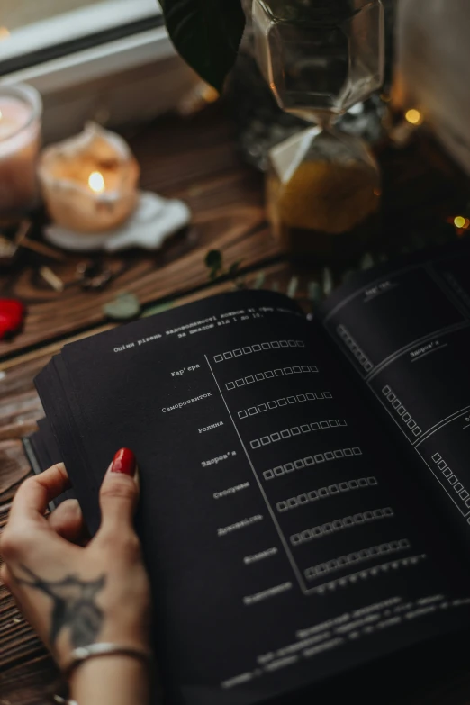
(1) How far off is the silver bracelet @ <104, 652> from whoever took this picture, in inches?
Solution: Approx. 30.6 in
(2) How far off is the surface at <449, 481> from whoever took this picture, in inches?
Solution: Approx. 34.8 in
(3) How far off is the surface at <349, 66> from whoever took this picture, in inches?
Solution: Approx. 39.5 in
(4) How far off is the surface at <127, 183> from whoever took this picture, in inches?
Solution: Approx. 45.7 in
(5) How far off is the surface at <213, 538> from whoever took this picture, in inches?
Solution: Approx. 33.0 in
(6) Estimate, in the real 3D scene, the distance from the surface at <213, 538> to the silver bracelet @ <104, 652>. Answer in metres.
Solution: Approx. 0.122 m
